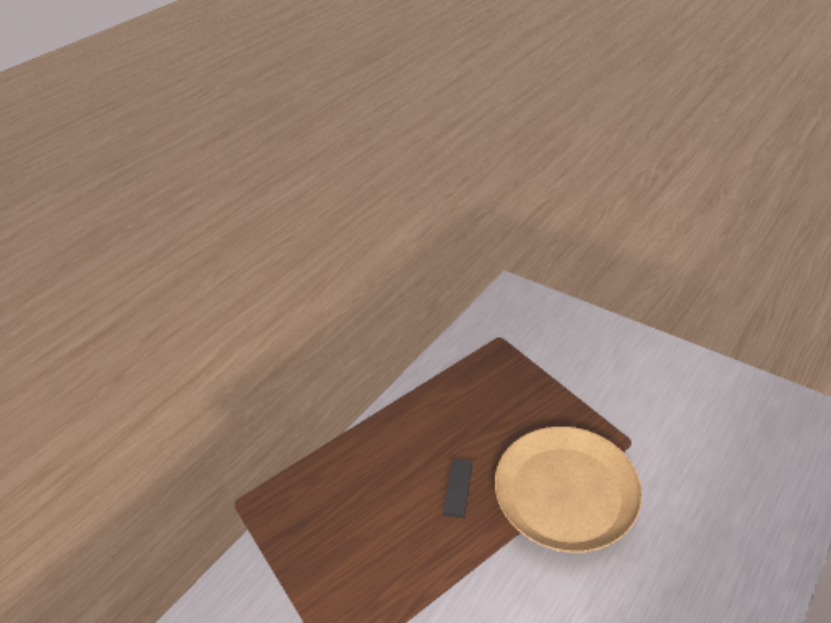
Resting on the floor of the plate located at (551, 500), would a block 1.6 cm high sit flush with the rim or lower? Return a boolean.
true
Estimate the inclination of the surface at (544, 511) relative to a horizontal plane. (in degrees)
0°
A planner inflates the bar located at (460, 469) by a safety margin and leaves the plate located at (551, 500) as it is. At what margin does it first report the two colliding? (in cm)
4.2 cm
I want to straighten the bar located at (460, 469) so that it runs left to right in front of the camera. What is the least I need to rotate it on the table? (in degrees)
79°
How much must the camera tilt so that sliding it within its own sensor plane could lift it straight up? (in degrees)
42°
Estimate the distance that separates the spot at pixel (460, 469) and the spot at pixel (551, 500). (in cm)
14.4 cm
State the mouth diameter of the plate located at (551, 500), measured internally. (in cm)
20.8 cm
